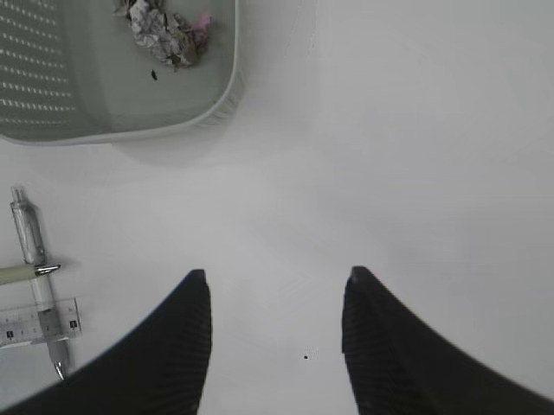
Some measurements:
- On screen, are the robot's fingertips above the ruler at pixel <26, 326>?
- Yes
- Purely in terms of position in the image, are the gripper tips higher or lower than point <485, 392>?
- Higher
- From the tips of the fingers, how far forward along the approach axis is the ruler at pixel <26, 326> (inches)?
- Approx. 6in
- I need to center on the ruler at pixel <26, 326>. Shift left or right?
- Left
